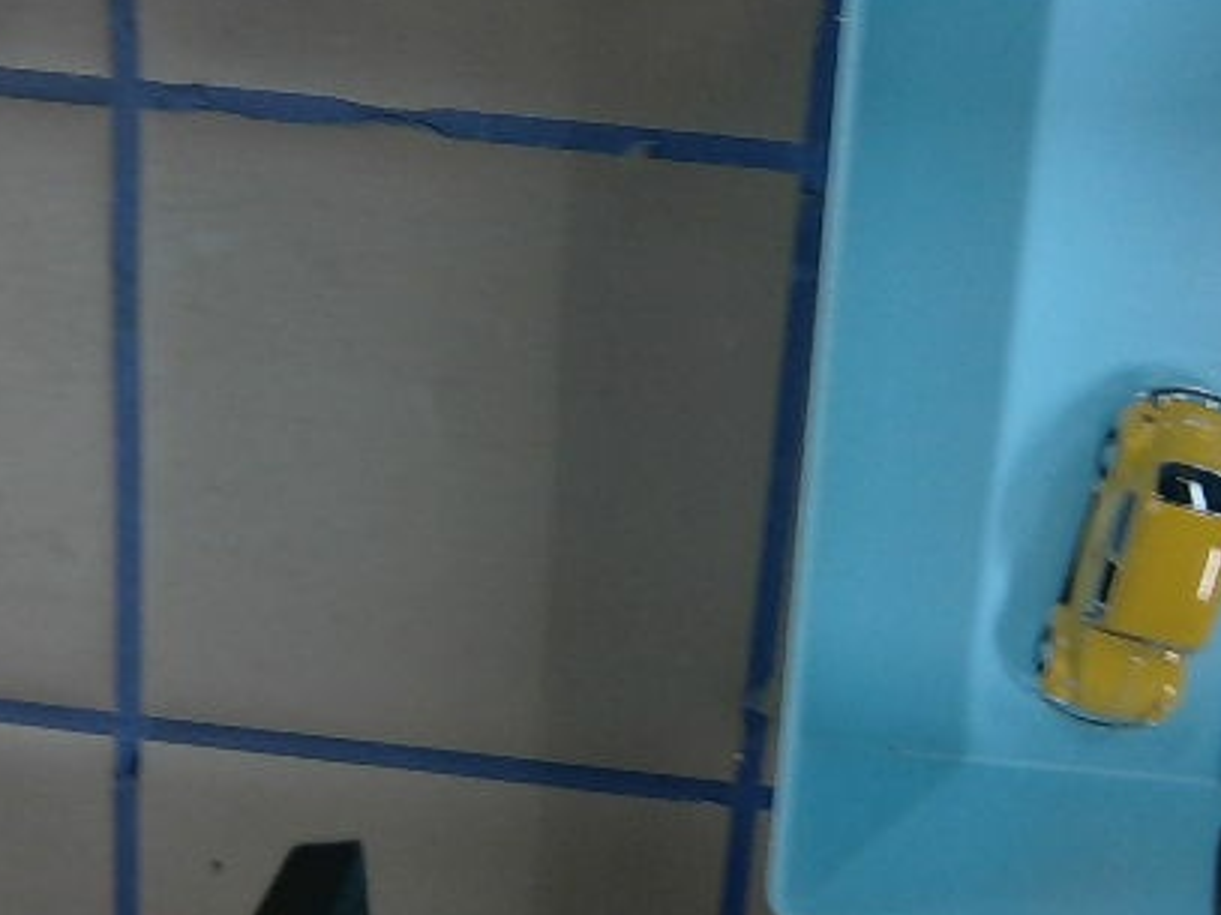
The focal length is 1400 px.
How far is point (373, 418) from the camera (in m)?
0.503
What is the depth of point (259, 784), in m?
0.541
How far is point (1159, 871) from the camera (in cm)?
45.7
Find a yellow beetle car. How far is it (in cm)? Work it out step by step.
Pixel: (1156, 562)
Edges: (1100, 721), (1207, 393)
Size in pixels = √((1207 − 1100)² + (721 − 393)²) = 345 px
True size ≈ 11.9 cm
Distance = focal length × true size ÷ size in pixels = 1400 × 11.9 ÷ 345 = 48.3 cm
